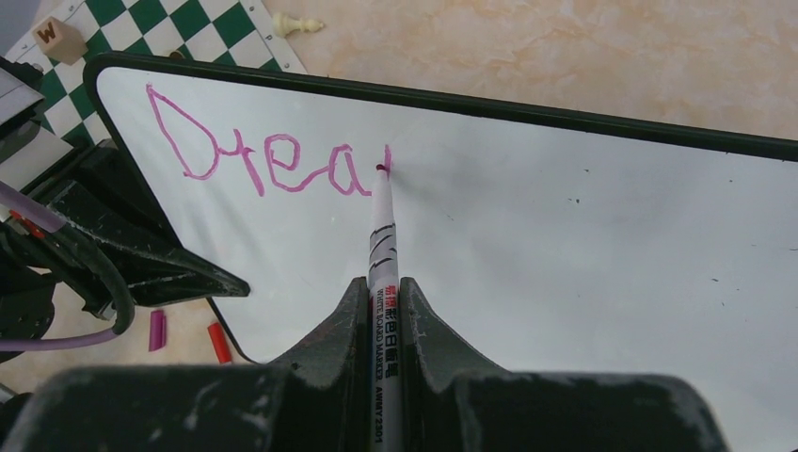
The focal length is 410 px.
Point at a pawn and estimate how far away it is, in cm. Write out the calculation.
Position in the image: (286, 24)
Opposite edges: (273, 23), (313, 31)
Span in the image = sqrt((313 - 273)^2 + (31 - 23)^2) = 41 px
Physical span: about 4.2 cm
Depth = focal length * physical span / span in the image = 410 * 4.2 / 41 = 42.0 cm
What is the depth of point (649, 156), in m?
0.144
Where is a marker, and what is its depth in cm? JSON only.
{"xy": [383, 268], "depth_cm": 13.2}
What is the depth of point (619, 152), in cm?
14.6
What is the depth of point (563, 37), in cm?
36.7
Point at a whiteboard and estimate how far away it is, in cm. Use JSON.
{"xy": [599, 254], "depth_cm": 18.6}
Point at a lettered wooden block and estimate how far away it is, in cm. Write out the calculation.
Position in the image: (59, 40)
Opposite edges: (46, 54), (72, 27)
Span in the image = sqrt((72 - 46)^2 + (54 - 27)^2) = 37 px
Physical span: about 3.9 cm
Depth = focal length * physical span / span in the image = 410 * 3.9 / 37 = 43.2 cm
